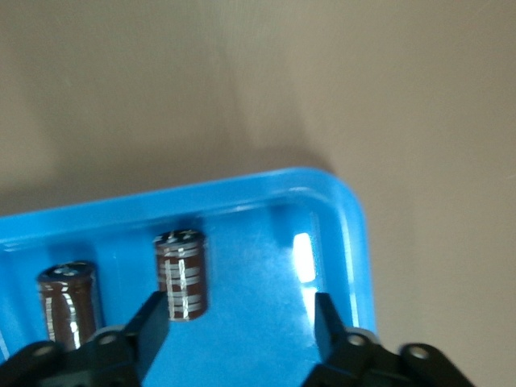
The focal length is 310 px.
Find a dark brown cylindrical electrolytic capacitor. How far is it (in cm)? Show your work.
Pixel: (180, 249)
Opposite edges: (178, 231), (182, 320)
Apparent size = sqrt((182 - 178)**2 + (320 - 231)**2) = 89 px
Actual size ~ 4.9 cm
Depth = focal length * actual size / apparent size = 310 * 4.9 / 89 = 17.1 cm
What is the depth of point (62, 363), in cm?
10.4
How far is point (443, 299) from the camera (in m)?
0.213
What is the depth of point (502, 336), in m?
0.220
